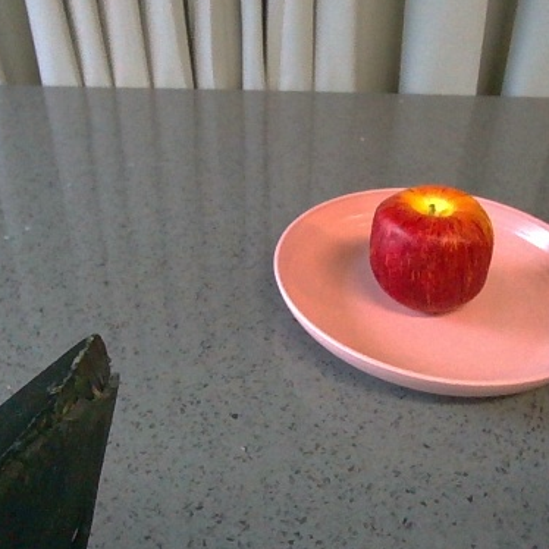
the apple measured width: 0.066 m
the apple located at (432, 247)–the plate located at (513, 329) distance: 0.075 m
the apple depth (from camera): 0.303 m
